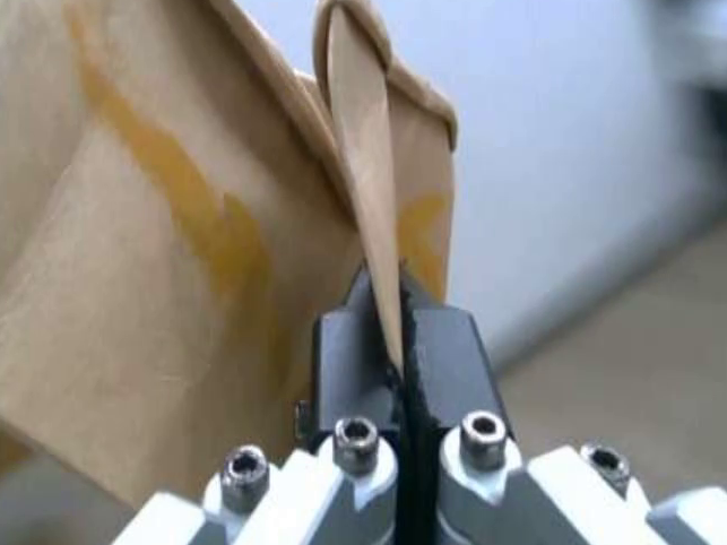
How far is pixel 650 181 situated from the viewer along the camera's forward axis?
1.96 metres

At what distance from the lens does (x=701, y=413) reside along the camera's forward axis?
1.17 metres

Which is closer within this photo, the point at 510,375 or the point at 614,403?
the point at 614,403

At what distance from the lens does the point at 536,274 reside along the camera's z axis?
188.7 cm

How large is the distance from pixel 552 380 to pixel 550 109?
0.69 m

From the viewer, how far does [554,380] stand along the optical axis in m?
1.58

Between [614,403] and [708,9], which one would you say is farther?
[708,9]

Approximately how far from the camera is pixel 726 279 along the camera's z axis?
1.53 m

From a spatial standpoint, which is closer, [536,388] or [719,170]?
[536,388]

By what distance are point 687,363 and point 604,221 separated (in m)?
0.67

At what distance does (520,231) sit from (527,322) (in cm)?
23.3

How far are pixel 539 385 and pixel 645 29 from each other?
3.297 ft

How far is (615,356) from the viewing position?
1.51 metres

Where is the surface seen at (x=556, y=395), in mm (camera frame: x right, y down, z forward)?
(519, 249, 1508)

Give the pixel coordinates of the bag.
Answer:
(95, 234)

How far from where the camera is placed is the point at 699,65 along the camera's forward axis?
182.2 cm

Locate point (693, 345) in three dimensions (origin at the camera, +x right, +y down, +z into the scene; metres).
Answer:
(0.801, 0.134, 1.378)

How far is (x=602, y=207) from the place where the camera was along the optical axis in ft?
6.31
